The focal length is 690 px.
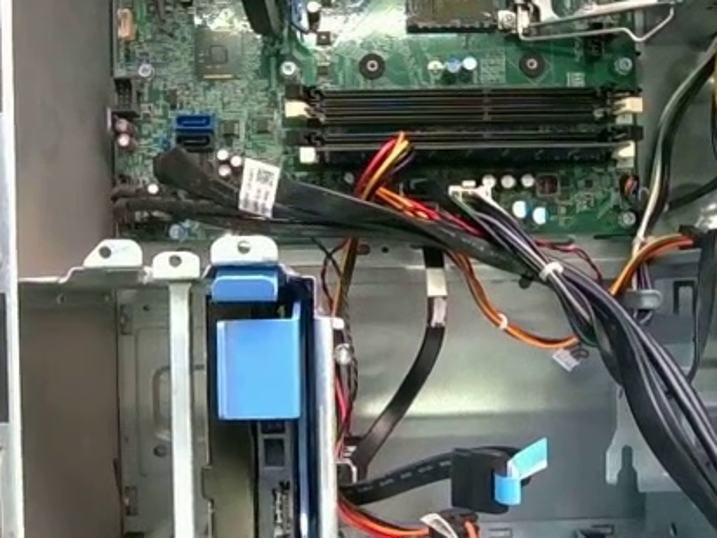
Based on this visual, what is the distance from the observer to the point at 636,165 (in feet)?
1.074

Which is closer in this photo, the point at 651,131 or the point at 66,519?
the point at 66,519

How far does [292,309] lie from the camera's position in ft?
0.625

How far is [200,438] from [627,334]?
0.150 meters

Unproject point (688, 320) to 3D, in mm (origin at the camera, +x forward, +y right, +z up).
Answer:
(273, 130, -20)

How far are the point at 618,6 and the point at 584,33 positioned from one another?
1.8 centimetres

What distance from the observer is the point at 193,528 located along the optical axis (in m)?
0.179

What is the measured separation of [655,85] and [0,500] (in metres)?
0.323

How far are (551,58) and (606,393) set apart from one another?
16.3 cm

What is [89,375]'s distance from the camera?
283 mm

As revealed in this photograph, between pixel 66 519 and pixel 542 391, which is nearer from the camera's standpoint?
pixel 66 519

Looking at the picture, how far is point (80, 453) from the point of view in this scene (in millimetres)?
266

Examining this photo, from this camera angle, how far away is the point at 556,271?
25.5 cm

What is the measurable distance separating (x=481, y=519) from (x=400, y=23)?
24.1 centimetres

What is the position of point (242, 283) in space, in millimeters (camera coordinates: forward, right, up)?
(175, -30, -4)

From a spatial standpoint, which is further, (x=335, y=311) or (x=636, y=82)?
(x=636, y=82)

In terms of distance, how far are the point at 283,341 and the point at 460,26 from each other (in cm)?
20.5

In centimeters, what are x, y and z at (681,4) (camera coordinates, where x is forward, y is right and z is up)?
(30.1, 13.8, 11.3)

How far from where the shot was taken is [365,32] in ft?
1.063

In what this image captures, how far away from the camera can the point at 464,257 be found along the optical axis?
29.1 centimetres

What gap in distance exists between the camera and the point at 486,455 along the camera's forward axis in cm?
20.7
